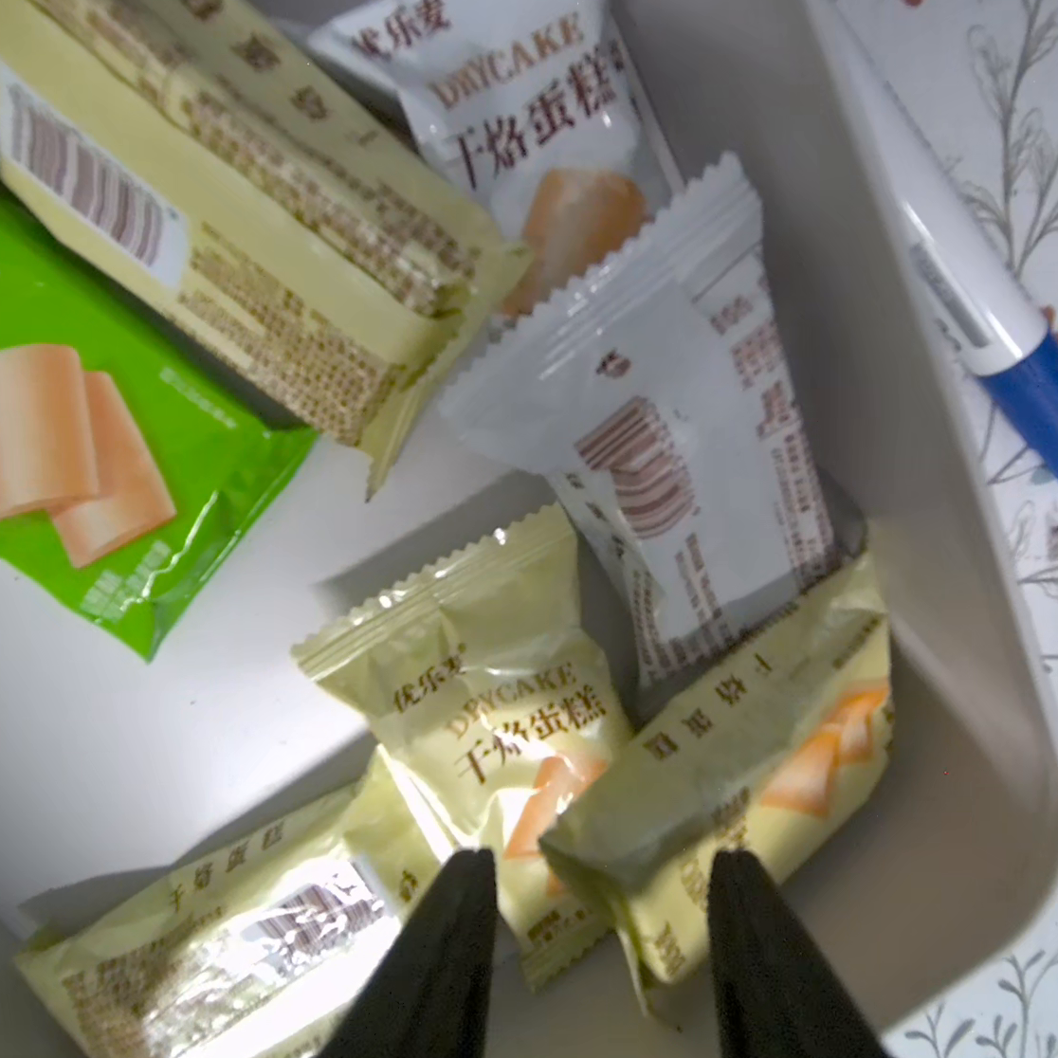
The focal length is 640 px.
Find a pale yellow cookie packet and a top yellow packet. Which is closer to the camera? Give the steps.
Pale yellow cookie packet: at (761, 755), depth ≈ 10.7 cm
Top yellow packet: at (179, 142), depth ≈ 7.8 cm
Depths: 7.8 < 10.7
Closer: top yellow packet
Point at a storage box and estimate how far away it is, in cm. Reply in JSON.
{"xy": [60, 762], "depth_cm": 12.2}
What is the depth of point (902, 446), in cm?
9.4
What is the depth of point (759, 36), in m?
0.076
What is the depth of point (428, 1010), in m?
0.064
